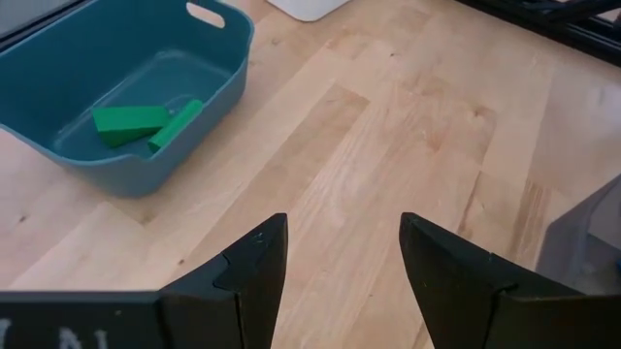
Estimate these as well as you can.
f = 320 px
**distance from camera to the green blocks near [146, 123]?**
The z-distance from the camera to the green blocks near [146, 123] is 29.8 cm.

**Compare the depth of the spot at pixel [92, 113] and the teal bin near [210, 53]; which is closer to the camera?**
Depth-wise, of the spot at pixel [92, 113] and the teal bin near [210, 53], the nearer is the spot at pixel [92, 113].

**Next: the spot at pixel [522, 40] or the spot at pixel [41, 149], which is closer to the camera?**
From the camera's viewpoint, the closer of the spot at pixel [522, 40] and the spot at pixel [41, 149] is the spot at pixel [41, 149].

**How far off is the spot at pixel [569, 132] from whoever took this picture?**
The spot at pixel [569, 132] is at a depth of 37.0 cm.

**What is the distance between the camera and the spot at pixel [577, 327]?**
The spot at pixel [577, 327] is at a depth of 4.2 cm.

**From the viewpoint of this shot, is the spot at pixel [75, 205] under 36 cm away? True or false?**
True.

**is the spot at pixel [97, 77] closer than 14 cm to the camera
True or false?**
False.

